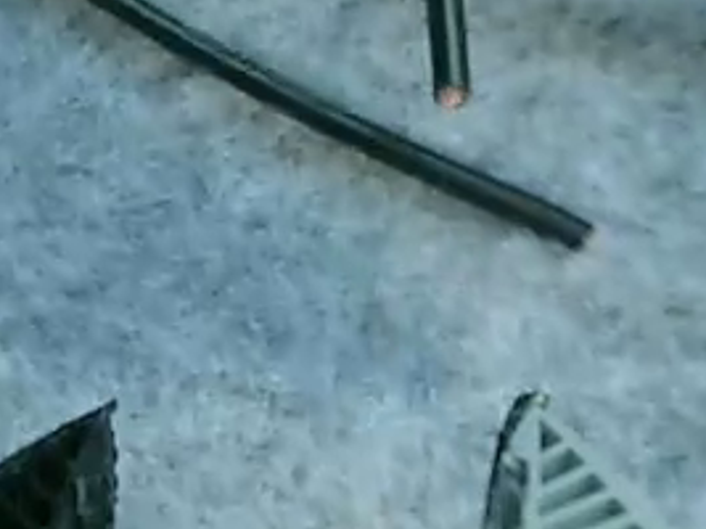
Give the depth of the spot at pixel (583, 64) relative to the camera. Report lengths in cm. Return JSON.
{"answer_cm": 19.9}

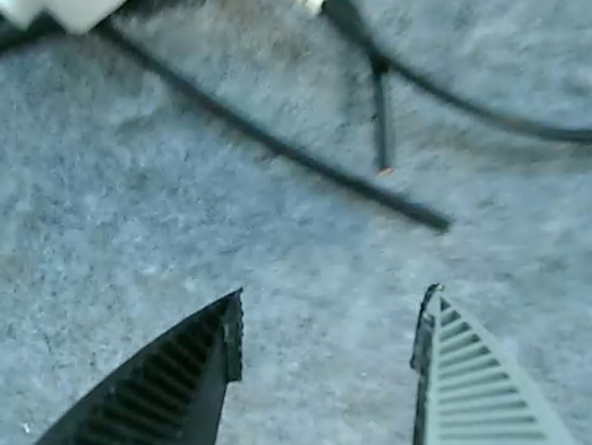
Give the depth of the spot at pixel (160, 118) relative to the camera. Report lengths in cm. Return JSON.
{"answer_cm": 17.1}

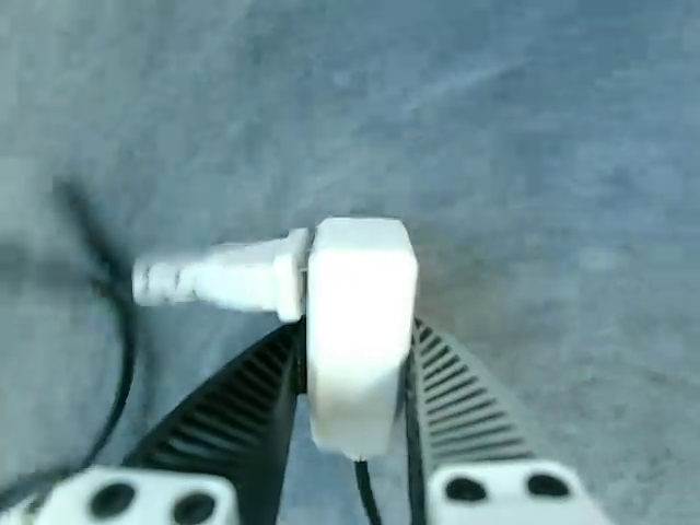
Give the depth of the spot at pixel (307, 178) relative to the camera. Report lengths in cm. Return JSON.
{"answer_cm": 14.1}

